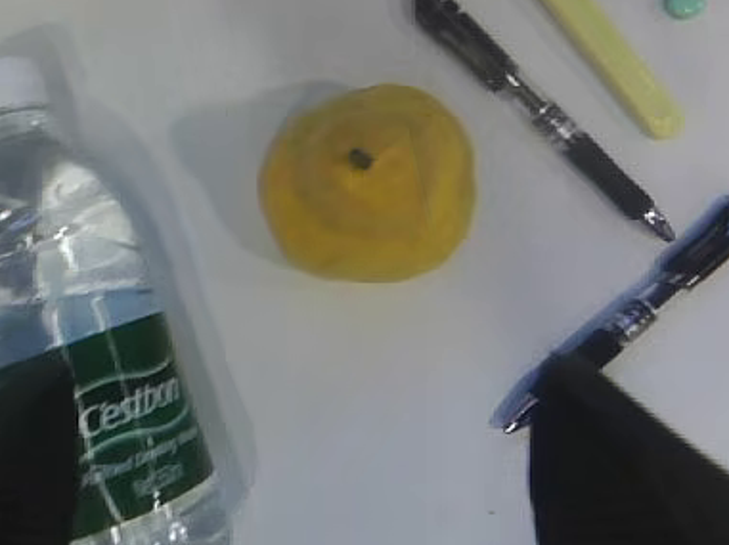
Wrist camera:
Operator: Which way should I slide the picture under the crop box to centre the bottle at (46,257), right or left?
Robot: Right.
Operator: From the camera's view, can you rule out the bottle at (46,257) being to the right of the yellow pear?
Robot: Yes.
